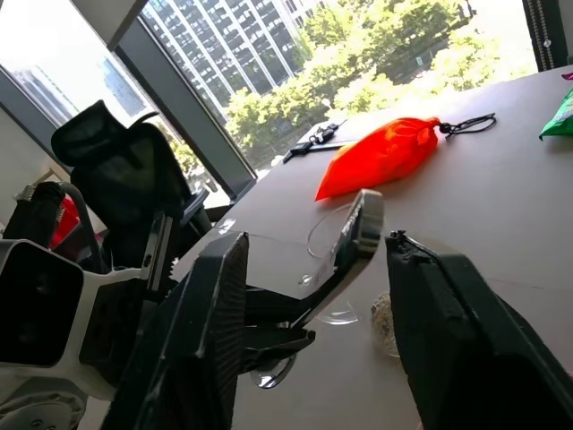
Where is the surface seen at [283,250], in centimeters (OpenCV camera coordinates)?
(-0.3, 4.6, 55.0)

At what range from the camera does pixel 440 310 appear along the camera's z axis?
0.07 metres

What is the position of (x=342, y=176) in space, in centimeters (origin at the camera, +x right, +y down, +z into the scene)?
(8.8, -6.8, 54.3)

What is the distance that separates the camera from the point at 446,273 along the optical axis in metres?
0.07

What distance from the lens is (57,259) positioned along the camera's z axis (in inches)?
5.90

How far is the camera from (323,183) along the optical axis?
569mm

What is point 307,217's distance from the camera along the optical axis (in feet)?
1.93

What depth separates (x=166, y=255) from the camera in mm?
176

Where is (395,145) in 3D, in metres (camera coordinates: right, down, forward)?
(0.160, -0.109, 0.512)

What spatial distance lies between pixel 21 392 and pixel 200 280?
0.14 metres

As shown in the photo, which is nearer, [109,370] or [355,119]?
[109,370]

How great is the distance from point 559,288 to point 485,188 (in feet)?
0.52

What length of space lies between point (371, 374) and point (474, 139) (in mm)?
361

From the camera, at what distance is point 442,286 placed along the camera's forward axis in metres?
0.07

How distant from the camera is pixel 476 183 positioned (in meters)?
0.42

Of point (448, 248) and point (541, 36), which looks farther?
point (541, 36)

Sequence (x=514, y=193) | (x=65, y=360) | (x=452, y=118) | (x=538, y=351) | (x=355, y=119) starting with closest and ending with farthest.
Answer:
(x=538, y=351)
(x=65, y=360)
(x=514, y=193)
(x=452, y=118)
(x=355, y=119)

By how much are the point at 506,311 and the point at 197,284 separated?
5.8 centimetres

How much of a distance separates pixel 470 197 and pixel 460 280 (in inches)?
15.01

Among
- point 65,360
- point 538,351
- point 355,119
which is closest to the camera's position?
point 538,351

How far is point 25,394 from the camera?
0.15m

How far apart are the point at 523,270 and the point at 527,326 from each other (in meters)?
0.28

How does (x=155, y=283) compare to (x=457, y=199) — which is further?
(x=457, y=199)
